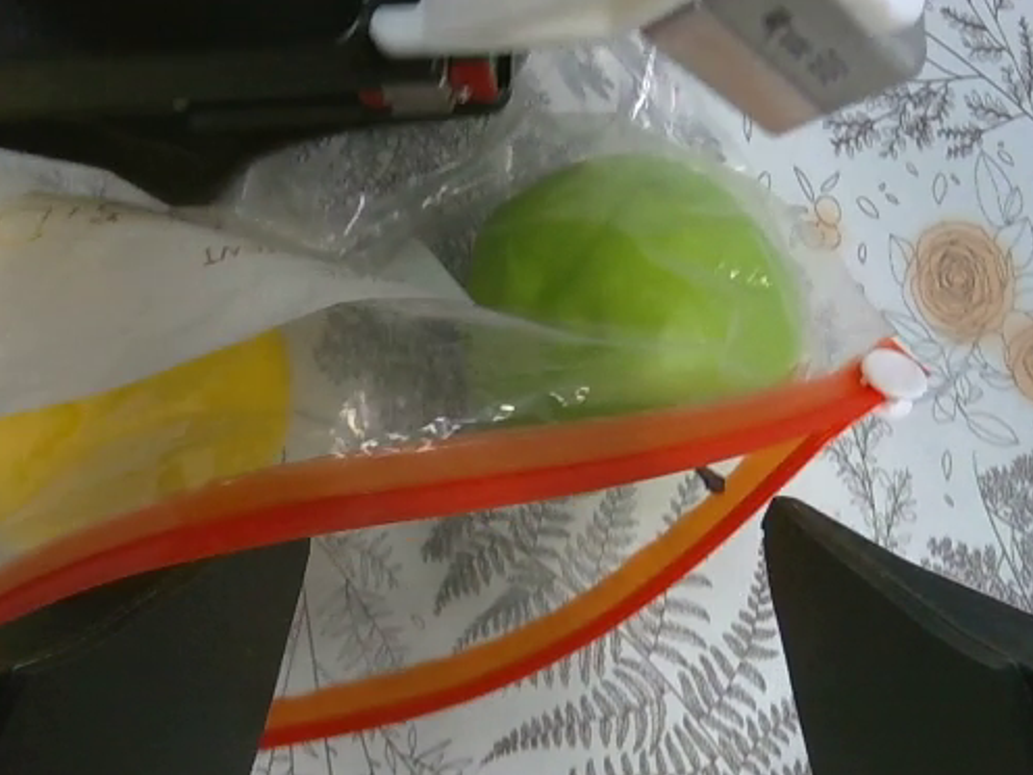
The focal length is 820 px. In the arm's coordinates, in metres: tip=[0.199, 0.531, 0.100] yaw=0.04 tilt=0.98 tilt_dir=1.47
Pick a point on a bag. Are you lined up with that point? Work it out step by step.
Bag: pixel (371, 217)
Going straight down, the gripper lands at: (476, 509)
Offset right in the image ~ -0.030 m
Offset up in the image ~ 0.078 m
Image right, in the arm's axes = (cos(yaw), sin(yaw)) = (cos(0.04), sin(0.04)) = (0.999, 0.040)
Image up, in the arm's axes = (-sin(yaw), cos(yaw)) = (-0.040, 0.999)
Move = offset right * image right + offset up * image up = -0.030 * (0.999, 0.040) + 0.078 * (-0.040, 0.999) = (-0.033, 0.077) m
New position = tip + move = (0.199, 0.531) + (-0.033, 0.077) = (0.166, 0.608) m
Distance to move = sqrt((-0.033)**2 + 0.077**2) = 0.084 m
Lined up (within 0.02 m)? 0.084 >= 0.02, so no
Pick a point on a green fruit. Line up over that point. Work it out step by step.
Green fruit: pixel (644, 303)
Going straight down, the gripper lands at: (476, 509)
Offset right in the image ~ 0.024 m
Offset up in the image ~ 0.042 m
Image right, in the arm's axes = (cos(yaw), sin(yaw)) = (cos(0.04), sin(0.04)) = (0.999, 0.040)
Image up, in the arm's axes = (-sin(yaw), cos(yaw)) = (-0.040, 0.999)
Move = offset right * image right + offset up * image up = 0.024 * (0.999, 0.040) + 0.042 * (-0.040, 0.999) = (0.022, 0.043) m
New position = tip + move = (0.199, 0.531) + (0.022, 0.043) = (0.221, 0.574) m
Distance to move = sqrt(0.022**2 + 0.043**2) = 0.048 m
Already lined up (within 0.02 m)? 0.048 >= 0.02, so no
